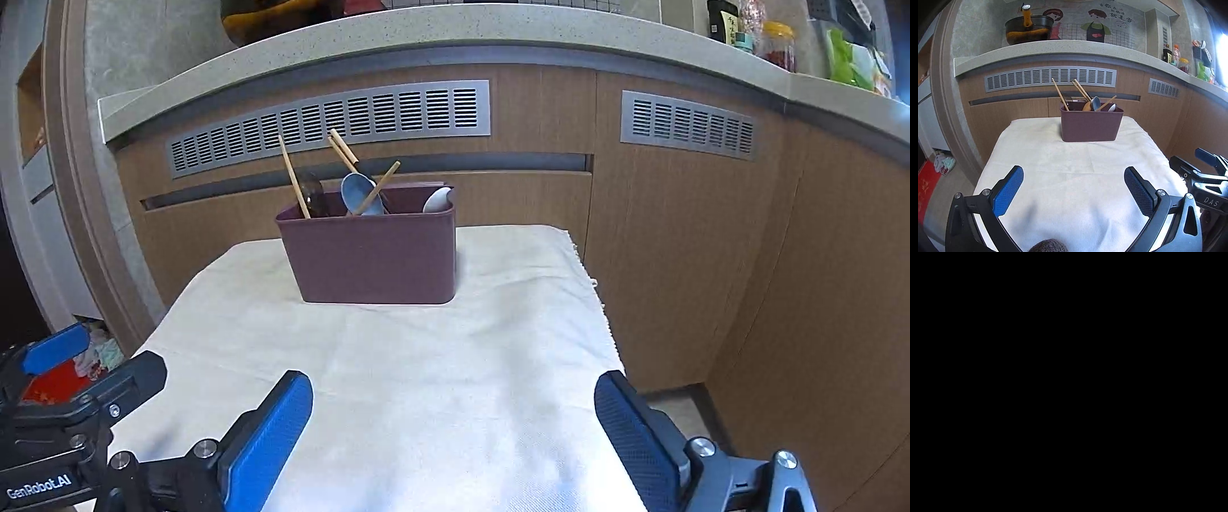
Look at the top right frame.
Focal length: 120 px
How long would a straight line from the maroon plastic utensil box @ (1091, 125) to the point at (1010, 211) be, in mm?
about 295 mm
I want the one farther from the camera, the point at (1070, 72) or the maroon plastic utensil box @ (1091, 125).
the point at (1070, 72)
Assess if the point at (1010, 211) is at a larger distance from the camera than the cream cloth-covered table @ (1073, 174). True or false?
false
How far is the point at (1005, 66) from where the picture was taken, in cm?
about 38.3 cm
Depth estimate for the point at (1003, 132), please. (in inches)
about 15.7 in
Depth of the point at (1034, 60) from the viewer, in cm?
about 39.0 cm
